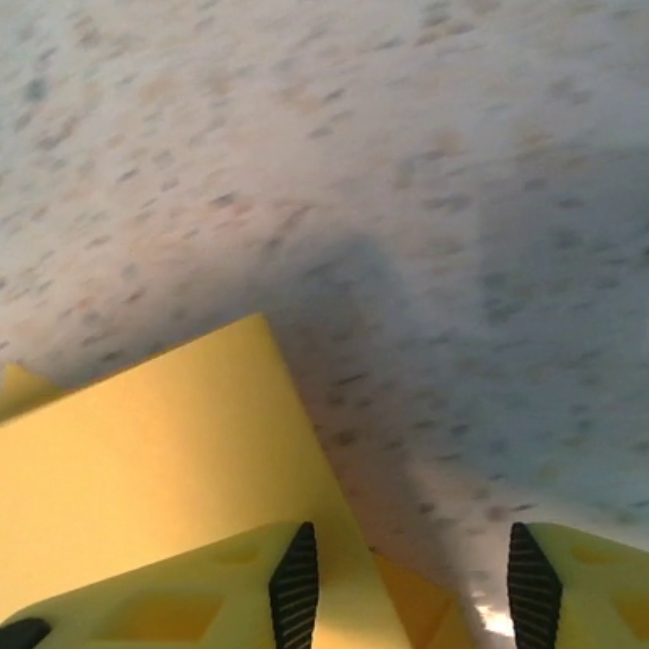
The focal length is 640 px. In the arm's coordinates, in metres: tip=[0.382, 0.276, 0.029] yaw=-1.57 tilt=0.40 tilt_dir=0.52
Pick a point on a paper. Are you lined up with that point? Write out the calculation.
Paper: pixel (126, 459)
Spot straight below the gripper: (434, 503)
Error right in the image ≈ -0.042 m
Error up in the image ≈ 0.014 m
Image right, in the arm's axes = (cos(yaw), sin(yaw)) = (cos(-1.57), sin(-1.57)) = (0.001, -1.000)
Image up, in the arm's axes = (-sin(yaw), cos(yaw)) = (1.000, 0.001)
Move = error right * image right + error up * image up = -0.042 * (0.001, -1.000) + 0.014 * (1.000, 0.001) = (0.014, 0.042) m
Target = tip + move = (0.382, 0.276) + (0.014, 0.042) = (0.396, 0.318) m
Distance to move = sqrt(0.014^2 + 0.042^2) = 0.044 m
Lined up (within 0.02 m)? 0.044 >= 0.02, so no
